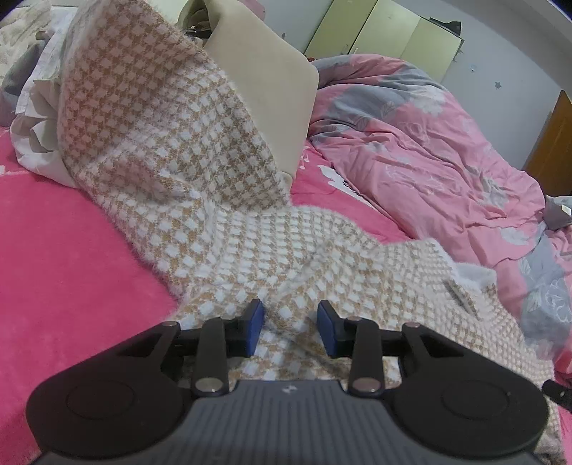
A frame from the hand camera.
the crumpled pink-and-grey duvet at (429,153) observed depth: 58.0 cm
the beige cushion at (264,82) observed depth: 24.1 cm
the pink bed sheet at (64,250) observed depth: 12.5 cm
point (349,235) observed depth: 29.7 cm
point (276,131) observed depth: 26.4 cm
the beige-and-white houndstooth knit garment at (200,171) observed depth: 19.5 cm
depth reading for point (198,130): 17.7 cm
